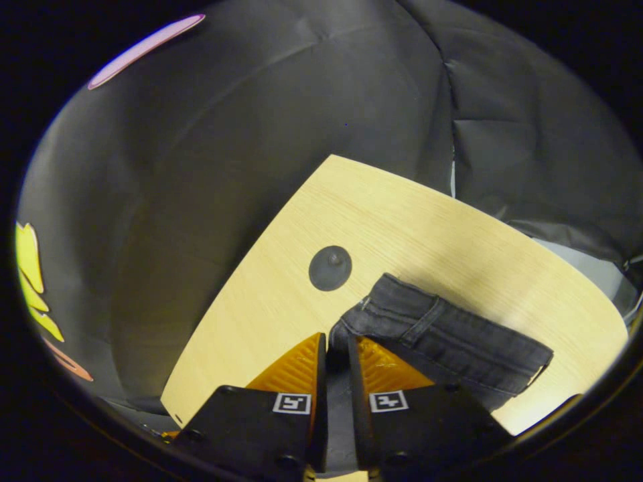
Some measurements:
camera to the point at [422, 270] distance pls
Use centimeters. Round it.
18 centimeters
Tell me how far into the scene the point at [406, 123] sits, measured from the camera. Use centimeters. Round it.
33 centimeters
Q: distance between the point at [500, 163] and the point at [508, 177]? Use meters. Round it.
0.08 meters
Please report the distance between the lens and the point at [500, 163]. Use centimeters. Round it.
45 centimeters
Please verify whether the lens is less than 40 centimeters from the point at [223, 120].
yes
